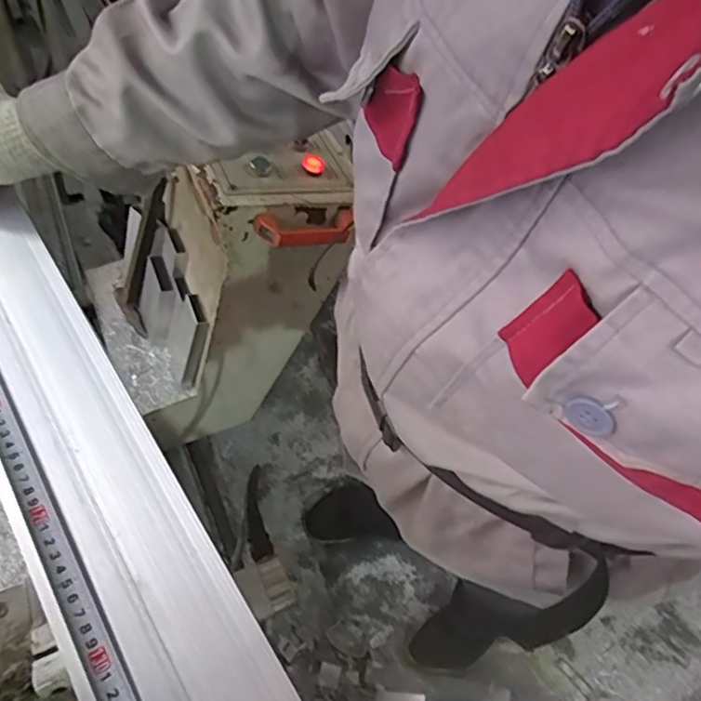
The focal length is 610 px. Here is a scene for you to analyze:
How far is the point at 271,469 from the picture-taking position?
139.1 centimetres

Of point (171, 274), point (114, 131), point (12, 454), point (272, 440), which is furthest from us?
point (272, 440)

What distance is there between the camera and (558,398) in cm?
23.0

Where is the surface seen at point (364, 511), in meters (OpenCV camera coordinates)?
(0.032, 0.354, 1.344)

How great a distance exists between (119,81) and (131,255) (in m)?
0.613

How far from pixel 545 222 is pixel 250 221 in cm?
58.0

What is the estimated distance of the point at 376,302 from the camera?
0.330m

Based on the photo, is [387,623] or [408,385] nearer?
[408,385]

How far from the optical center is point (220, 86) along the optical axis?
46.0 cm

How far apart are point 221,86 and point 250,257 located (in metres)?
0.364

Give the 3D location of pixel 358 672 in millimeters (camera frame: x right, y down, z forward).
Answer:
(15, 607, 1153)

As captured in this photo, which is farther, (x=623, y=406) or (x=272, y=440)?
(x=272, y=440)

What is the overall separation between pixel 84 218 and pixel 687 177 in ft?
5.294

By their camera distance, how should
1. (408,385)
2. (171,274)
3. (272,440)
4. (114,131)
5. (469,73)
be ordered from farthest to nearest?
(272,440) > (171,274) > (114,131) > (408,385) > (469,73)

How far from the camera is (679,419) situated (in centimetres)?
20.0

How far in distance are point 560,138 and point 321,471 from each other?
1250mm

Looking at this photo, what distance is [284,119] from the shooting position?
0.504 metres

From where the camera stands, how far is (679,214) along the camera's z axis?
0.179 m

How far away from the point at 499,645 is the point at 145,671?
101.1 centimetres

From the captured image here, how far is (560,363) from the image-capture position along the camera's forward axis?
21.9cm

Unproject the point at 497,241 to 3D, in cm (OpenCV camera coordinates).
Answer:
(6.2, -4.6, 25.8)

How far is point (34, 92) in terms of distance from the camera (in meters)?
0.494

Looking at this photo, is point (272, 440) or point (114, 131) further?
point (272, 440)
